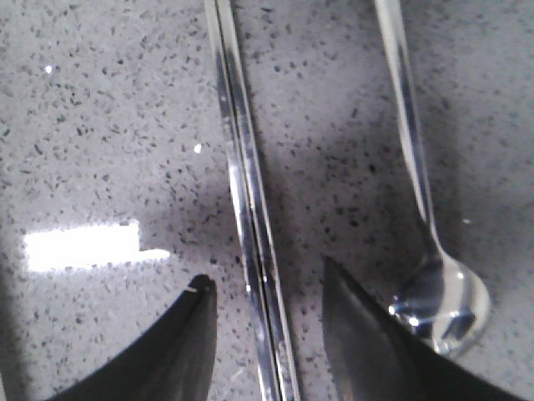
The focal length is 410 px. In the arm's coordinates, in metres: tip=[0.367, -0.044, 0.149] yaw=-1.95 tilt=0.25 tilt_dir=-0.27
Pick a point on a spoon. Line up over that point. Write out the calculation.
Spoon: pixel (442, 302)
Spot straight below the gripper: (276, 267)
Gap right in the picture ≈ 0.060 m
Gap up in the picture ≈ -0.014 m
Picture right, in the arm's axes = (cos(yaw), sin(yaw)) = (cos(-1.95), sin(-1.95)) = (-0.370, -0.929)
Picture up, in the arm's axes = (-sin(yaw), cos(yaw)) = (0.929, -0.370)
Move = gap right * picture right + gap up * picture up = 0.060 * (-0.370, -0.929) + (-0.014) * (0.929, -0.370) = (-0.035, -0.051) m
New position = tip + move = (0.367, -0.044) + (-0.035, -0.051) = (0.332, -0.095) m
Distance to move = sqrt((-0.035)^2 + (-0.051)^2) = 0.062 m
Lined up already (within 0.02 m)? 0.062 >= 0.02, so no
